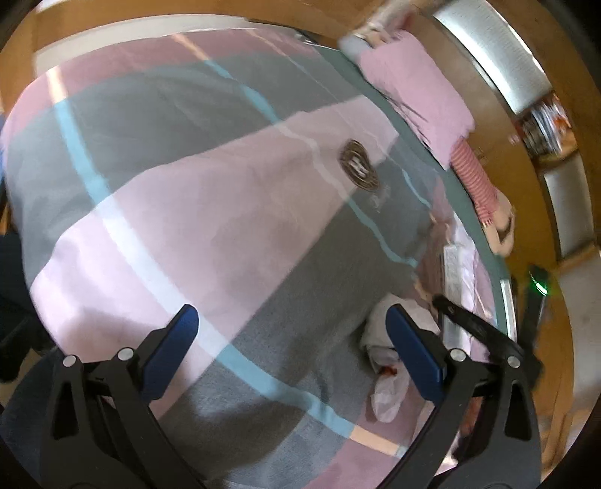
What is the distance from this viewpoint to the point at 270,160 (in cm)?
21.3

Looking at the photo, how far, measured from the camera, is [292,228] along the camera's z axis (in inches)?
7.74

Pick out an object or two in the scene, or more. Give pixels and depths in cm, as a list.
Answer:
- red-striped soft doll (477,181): 75.3 cm
- crumpled white wrapper (387,391): 18.5 cm
- checked bedspread (188,211): 15.2 cm
- pink pillow (413,87): 56.7 cm
- dark round badge (359,169): 29.9 cm

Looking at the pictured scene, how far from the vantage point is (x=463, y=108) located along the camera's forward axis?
0.645 meters

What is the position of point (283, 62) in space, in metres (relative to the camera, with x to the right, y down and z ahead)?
(-0.015, -0.331, 0.332)

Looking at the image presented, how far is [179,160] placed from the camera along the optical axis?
161 mm

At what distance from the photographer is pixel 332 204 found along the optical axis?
23.8 centimetres

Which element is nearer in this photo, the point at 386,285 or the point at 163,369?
the point at 163,369

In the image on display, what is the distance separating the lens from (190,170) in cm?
16.4

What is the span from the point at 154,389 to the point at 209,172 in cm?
15.7

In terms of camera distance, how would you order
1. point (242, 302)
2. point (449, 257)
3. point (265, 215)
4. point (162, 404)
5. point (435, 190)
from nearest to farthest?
point (162, 404)
point (242, 302)
point (265, 215)
point (449, 257)
point (435, 190)

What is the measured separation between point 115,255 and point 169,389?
8.9 cm

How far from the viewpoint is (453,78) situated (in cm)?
75.8

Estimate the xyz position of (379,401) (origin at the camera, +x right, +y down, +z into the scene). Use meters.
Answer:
(0.087, 0.157, 0.175)

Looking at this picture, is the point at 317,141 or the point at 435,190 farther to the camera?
the point at 435,190

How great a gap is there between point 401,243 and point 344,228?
0.110 meters

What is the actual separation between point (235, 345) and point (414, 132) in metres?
0.771

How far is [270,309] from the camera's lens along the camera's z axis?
0.524 ft
